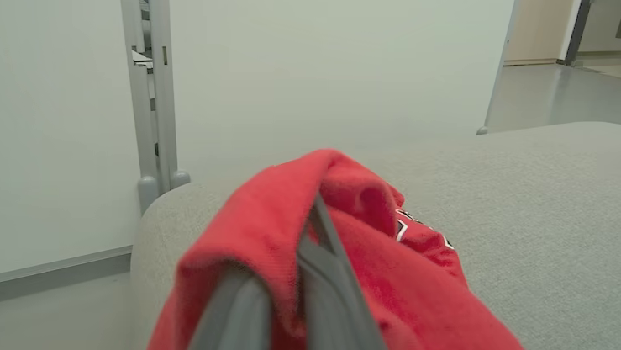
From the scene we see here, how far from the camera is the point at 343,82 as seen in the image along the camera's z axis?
0.957 meters

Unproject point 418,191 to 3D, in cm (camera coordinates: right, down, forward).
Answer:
(14.1, 2.1, 55.6)

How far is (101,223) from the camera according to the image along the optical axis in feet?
2.666

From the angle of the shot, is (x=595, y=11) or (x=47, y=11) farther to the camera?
(x=595, y=11)

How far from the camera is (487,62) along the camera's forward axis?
3.834 ft

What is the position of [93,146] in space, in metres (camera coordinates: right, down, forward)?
(-0.409, -0.053, 0.743)

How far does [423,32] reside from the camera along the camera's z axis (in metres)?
1.010

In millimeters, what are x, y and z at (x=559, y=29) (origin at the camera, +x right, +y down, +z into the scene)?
(2055, -1202, 3496)

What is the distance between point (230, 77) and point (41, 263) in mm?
535

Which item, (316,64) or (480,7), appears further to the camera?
(480,7)

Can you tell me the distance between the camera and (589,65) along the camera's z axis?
3.678 meters

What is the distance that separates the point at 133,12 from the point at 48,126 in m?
0.254

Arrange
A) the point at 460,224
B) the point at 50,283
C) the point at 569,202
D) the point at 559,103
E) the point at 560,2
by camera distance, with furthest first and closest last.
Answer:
the point at 560,2, the point at 559,103, the point at 50,283, the point at 569,202, the point at 460,224

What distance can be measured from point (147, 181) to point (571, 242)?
0.702 meters

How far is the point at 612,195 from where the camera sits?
23.46 inches

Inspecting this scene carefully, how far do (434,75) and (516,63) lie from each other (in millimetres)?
2763

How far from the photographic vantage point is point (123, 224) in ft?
2.747

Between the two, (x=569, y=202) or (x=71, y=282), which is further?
(x=71, y=282)

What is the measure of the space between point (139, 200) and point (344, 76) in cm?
53.0

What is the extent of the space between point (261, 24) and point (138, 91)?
0.274 m

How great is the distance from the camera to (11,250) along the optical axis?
744 mm

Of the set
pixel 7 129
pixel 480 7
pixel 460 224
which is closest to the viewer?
pixel 460 224

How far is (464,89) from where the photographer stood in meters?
1.166
